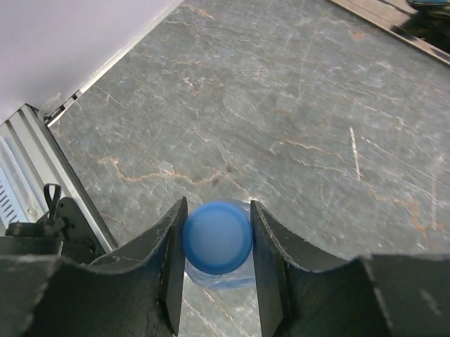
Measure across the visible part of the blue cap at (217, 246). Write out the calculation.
Real size ≈ 3.0 cm
Endpoints: (217, 201), (217, 274)
Apparent size = 274 − 201 = 73 px
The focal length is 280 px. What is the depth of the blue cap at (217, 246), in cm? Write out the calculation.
Distance from the camera = focal length × real size ÷ apparent size = 280 × 3.0 ÷ 73 = 11.5 cm
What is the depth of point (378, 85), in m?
0.345
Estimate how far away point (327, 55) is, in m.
0.373
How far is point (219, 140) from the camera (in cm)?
37.9
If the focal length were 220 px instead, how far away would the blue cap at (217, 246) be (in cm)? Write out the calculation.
Distance from the camera = focal length × real size ÷ apparent size = 220 × 3.0 ÷ 73 = 9.0 cm
